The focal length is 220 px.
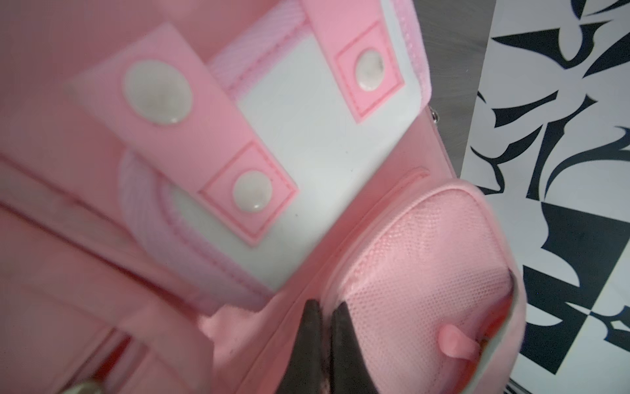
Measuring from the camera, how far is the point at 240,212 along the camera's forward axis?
6.9 centimetres

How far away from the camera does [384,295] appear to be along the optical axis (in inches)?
4.02

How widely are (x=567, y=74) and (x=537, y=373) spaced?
2.351ft

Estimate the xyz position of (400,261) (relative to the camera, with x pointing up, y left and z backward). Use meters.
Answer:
(-0.032, -0.038, -0.106)

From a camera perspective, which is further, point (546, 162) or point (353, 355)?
point (546, 162)

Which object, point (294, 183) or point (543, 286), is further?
point (543, 286)

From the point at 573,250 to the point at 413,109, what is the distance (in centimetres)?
67.2

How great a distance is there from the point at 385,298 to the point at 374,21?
105 mm

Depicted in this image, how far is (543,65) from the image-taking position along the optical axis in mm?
455

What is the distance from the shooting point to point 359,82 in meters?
0.078

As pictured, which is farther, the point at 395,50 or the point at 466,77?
the point at 466,77

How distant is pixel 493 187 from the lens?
57.2 cm

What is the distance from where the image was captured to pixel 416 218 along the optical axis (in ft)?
0.344

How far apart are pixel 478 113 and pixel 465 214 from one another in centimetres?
57.0

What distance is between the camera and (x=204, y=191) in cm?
6.3

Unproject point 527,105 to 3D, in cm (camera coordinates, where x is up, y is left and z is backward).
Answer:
(17.3, -45.3, -48.8)

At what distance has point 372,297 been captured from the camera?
0.322 feet
